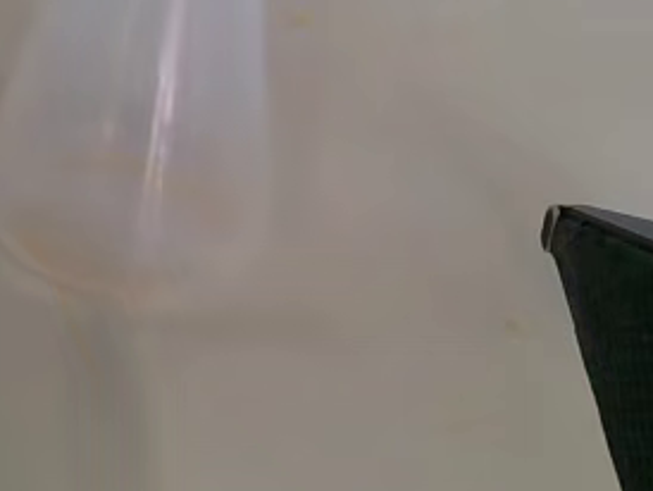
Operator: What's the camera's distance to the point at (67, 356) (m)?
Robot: 0.233 m
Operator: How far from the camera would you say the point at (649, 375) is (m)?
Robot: 0.087 m
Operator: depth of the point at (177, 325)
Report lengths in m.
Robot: 0.251 m
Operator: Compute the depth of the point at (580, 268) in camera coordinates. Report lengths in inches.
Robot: 4.0 in
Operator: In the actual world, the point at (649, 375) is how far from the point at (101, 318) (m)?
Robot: 0.182 m
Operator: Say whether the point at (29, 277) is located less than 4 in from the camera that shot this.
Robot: No
